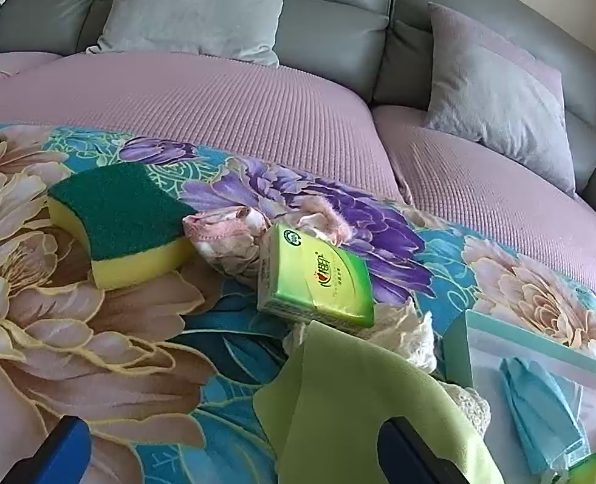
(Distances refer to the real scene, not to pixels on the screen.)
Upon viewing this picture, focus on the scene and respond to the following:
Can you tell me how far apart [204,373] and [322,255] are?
8.8cm

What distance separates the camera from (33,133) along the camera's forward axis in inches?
12.61

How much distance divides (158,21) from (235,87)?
31.4cm

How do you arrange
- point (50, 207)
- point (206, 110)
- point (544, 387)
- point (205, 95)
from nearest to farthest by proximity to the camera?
point (544, 387) < point (50, 207) < point (206, 110) < point (205, 95)

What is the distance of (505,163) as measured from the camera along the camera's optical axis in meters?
0.644

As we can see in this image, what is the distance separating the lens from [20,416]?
0.398ft

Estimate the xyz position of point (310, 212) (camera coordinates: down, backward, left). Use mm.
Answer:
(-19, -243, -8)

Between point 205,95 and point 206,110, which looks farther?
point 205,95

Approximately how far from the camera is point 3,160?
0.870 ft

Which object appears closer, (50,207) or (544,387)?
(544,387)

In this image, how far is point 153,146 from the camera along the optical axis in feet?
1.109

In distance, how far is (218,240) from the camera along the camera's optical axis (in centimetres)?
20.1

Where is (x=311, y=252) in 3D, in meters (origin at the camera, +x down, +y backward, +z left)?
(0.005, -0.199, -0.007)

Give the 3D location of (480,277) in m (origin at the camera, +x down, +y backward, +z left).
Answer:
(0.024, -0.307, -0.165)

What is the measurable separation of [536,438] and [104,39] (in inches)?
35.78

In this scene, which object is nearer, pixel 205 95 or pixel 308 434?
pixel 308 434

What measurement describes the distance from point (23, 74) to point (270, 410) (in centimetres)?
72.3

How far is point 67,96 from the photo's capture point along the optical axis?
42.6cm

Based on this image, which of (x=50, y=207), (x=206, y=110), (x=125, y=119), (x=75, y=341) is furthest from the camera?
(x=206, y=110)

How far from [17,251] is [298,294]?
18.0cm

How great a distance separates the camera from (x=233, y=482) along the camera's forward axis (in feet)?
0.429

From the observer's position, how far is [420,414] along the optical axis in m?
0.120

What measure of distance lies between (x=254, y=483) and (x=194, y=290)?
0.374 ft
